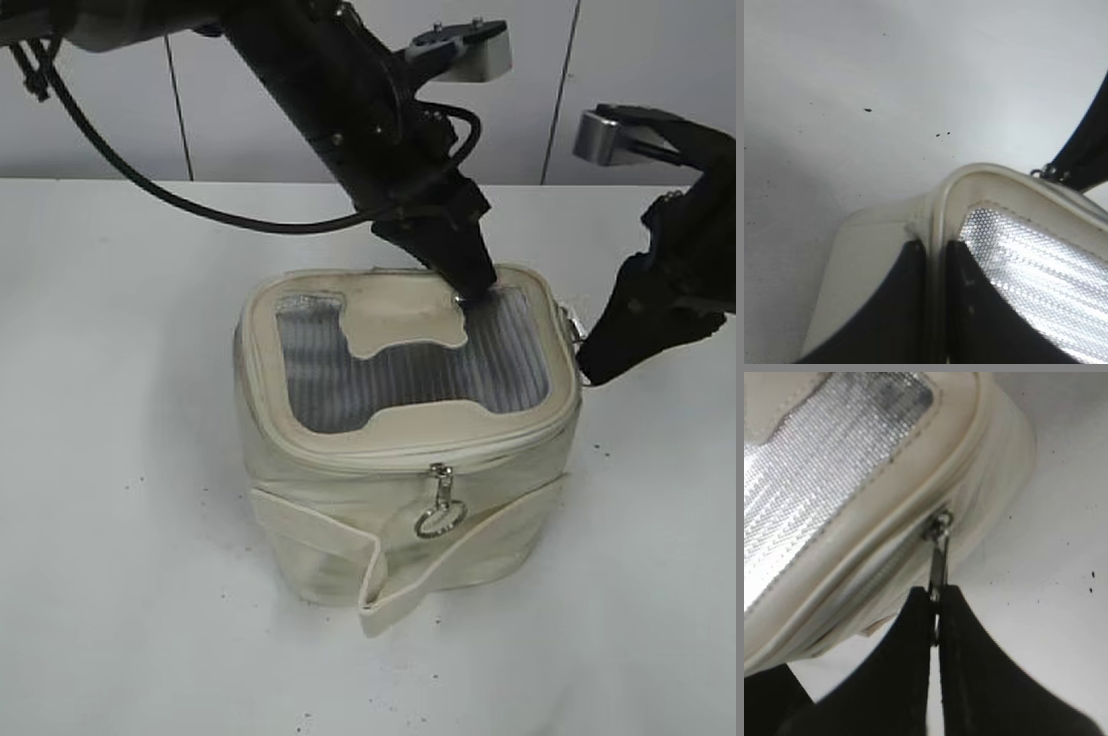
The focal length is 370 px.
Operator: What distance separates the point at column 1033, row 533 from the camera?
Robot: 19.1 centimeters
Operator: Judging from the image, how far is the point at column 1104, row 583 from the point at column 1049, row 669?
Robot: 5.3 centimeters
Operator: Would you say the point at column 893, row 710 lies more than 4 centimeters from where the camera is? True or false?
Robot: True
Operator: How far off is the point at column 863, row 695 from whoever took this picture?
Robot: 6.7 centimeters
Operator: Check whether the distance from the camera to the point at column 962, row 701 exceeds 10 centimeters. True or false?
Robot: False
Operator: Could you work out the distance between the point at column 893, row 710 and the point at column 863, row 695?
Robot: 0.8 centimeters
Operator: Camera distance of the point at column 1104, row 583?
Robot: 18.1 centimeters
